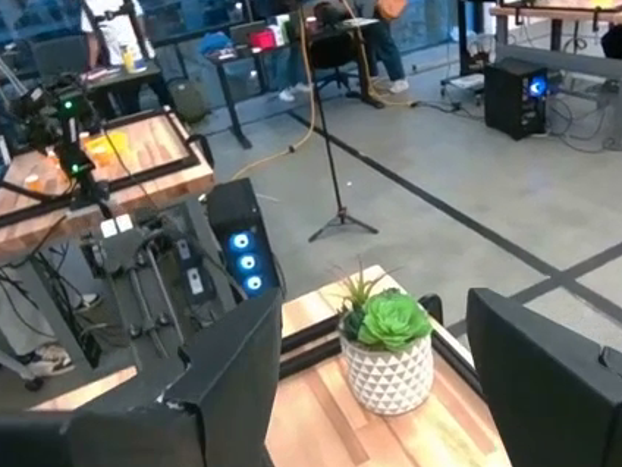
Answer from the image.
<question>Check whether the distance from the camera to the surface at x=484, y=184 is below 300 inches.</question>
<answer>yes</answer>
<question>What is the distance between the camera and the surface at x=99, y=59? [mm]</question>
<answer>3829 millimetres</answer>
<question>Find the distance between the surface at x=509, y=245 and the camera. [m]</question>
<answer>2.446 metres</answer>
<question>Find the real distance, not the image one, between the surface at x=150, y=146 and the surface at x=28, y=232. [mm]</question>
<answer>716 millimetres</answer>
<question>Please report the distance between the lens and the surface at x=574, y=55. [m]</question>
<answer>3.131 metres</answer>
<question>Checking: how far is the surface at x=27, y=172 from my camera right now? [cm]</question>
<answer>209.6 centimetres</answer>
